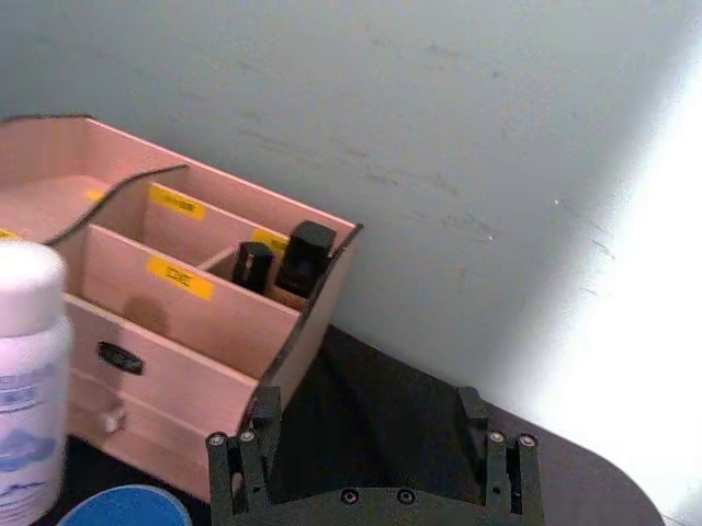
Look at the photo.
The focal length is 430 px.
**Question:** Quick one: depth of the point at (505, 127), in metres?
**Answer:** About 0.370 m

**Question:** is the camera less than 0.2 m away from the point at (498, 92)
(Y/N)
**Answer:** N

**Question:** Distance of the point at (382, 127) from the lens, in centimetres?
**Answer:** About 40.0 cm

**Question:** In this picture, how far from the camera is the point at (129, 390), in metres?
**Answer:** About 0.252 m

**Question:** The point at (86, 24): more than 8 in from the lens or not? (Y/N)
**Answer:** Y

